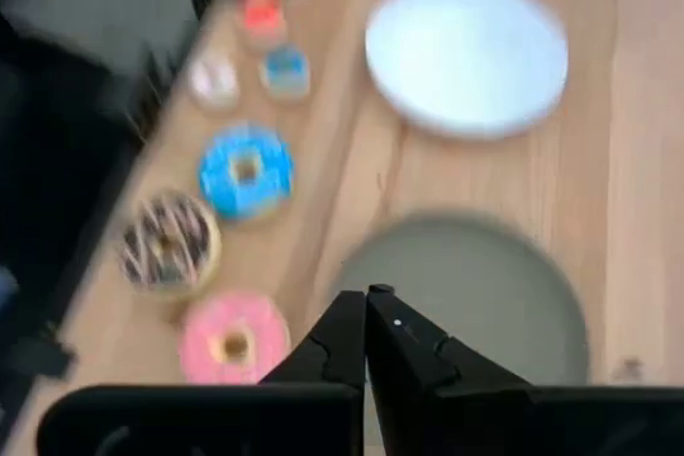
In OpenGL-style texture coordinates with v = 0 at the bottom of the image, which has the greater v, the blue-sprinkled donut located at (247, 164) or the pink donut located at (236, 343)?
The blue-sprinkled donut.
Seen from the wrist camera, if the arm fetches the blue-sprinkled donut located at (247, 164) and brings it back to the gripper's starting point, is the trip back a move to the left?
No.
